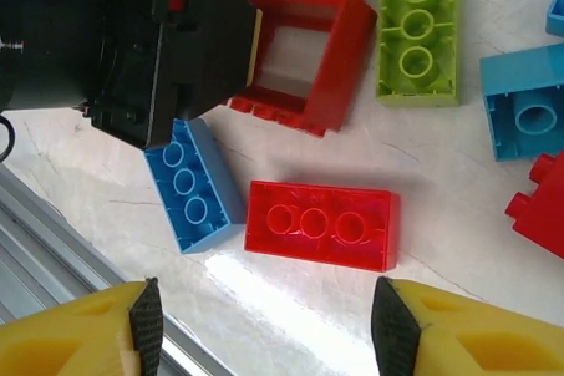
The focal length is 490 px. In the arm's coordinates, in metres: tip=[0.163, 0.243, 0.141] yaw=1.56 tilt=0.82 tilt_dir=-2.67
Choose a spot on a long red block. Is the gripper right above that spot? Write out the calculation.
Long red block: at (323, 223)
Where the gripper would land: (401, 271)
Offset right in the picture ≈ -0.028 m
Offset up in the picture ≈ 0.021 m
Picture right, in the arm's axes = (cos(yaw), sin(yaw)) = (cos(1.56), sin(1.56)) = (0.011, 1.000)
Picture up, in the arm's axes = (-sin(yaw), cos(yaw)) = (-1.000, 0.011)
Move = offset right * picture right + offset up * picture up = -0.028 * (0.011, 1.000) + 0.021 * (-1.000, 0.011) = (-0.021, -0.028) m
New position = tip + move = (0.163, 0.243) + (-0.021, -0.028) = (0.142, 0.215) m
Length of the move = sqrt((-0.021)^2 + (-0.028)^2) = 0.035 m
Lined up (within 0.02 m)? 0.035 >= 0.02, so no
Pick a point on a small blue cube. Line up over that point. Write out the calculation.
Small blue cube: at (534, 101)
Where the gripper would land: (401, 271)
Offset right in the picture ≈ 0.055 m
Offset up in the picture ≈ 0.060 m
Picture right, in the arm's axes = (cos(yaw), sin(yaw)) = (cos(1.56), sin(1.56)) = (0.011, 1.000)
Picture up, in the arm's axes = (-sin(yaw), cos(yaw)) = (-1.000, 0.011)
Move = offset right * picture right + offset up * picture up = 0.055 * (0.011, 1.000) + 0.060 * (-1.000, 0.011) = (-0.059, 0.056) m
New position = tip + move = (0.163, 0.243) + (-0.059, 0.056) = (0.104, 0.299) m
Length of the move = sqrt((-0.059)^2 + 0.056^2) = 0.081 m
Already lined up (within 0.02 m)? 0.081 >= 0.02, so no
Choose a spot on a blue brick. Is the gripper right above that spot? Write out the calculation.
Blue brick: at (194, 188)
Where the gripper would land: (401, 271)
Offset right in the picture ≈ -0.092 m
Offset up in the picture ≈ 0.039 m
Picture right, in the arm's axes = (cos(yaw), sin(yaw)) = (cos(1.56), sin(1.56)) = (0.011, 1.000)
Picture up, in the arm's axes = (-sin(yaw), cos(yaw)) = (-1.000, 0.011)
Move = offset right * picture right + offset up * picture up = -0.092 * (0.011, 1.000) + 0.039 * (-1.000, 0.011) = (-0.040, -0.092) m
New position = tip + move = (0.163, 0.243) + (-0.040, -0.092) = (0.123, 0.151) m
Length of the move = sqrt((-0.040)^2 + (-0.092)^2) = 0.100 m
Lined up (within 0.02 m)? 0.100 >= 0.02, so no
